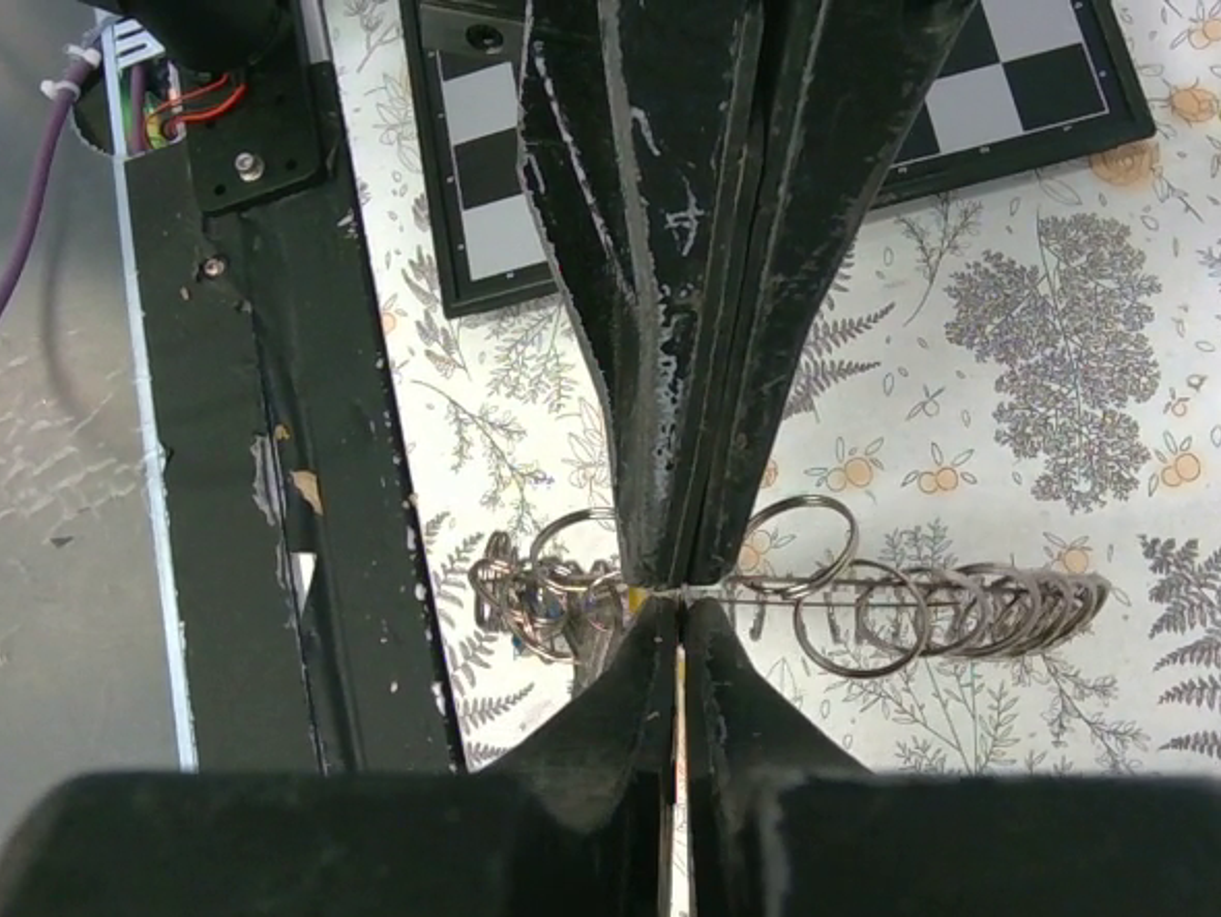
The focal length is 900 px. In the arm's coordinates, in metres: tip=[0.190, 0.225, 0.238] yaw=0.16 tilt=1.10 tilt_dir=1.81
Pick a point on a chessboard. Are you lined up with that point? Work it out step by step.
Chessboard: pixel (1035, 102)
Spot straight below the gripper: (776, 671)
Offset right in the image ≈ 0.119 m
Offset up in the image ≈ 0.237 m
Image right, in the arm's axes = (cos(yaw), sin(yaw)) = (cos(0.16), sin(0.16)) = (0.987, 0.159)
Image up, in the arm's axes = (-sin(yaw), cos(yaw)) = (-0.159, 0.987)
Move = offset right × image right + offset up × image up = 0.119 × (0.987, 0.159) + 0.237 × (-0.159, 0.987) = (0.080, 0.253) m
Target = tip + move = (0.190, 0.225) + (0.080, 0.253) = (0.270, 0.478) m
Distance to move = √(0.080² + 0.253²) = 0.265 m
Lined up (within 0.02 m)? 0.265 ≥ 0.02, so no
